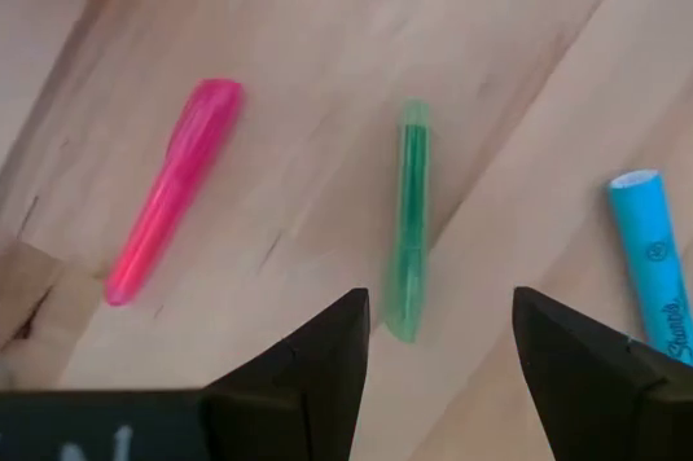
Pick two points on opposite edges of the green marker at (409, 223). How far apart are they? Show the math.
Physical size ≈ 9.4 cm
Opposite edges: (400, 339), (419, 101)
Apparent size = √((419 - 400)² + (339 - 101)²) = 239 px
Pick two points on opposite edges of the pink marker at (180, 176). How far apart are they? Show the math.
Physical size ≈ 9.1 cm
Opposite edges: (119, 306), (227, 79)
Apparent size = √((227 - 119)² + (306 - 79)²) = 251 px
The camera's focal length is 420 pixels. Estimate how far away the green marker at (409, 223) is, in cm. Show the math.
Depth = focal length · physical size / apparent size = 420 · 9.4 / 239 = 16.5 cm
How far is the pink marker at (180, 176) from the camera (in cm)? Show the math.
Depth = focal length · physical size / apparent size = 420 · 9.1 / 251 = 15.2 cm
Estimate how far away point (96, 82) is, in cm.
13.7
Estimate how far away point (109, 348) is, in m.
0.16
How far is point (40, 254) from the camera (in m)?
0.15
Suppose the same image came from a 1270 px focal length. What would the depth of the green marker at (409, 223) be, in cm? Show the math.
Depth = focal length · physical size / apparent size = 1270 · 9.4 / 239 = 49.9 cm
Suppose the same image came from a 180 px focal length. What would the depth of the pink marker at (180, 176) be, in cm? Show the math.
Depth = focal length · physical size / apparent size = 180 · 9.1 / 251 = 6.5 cm
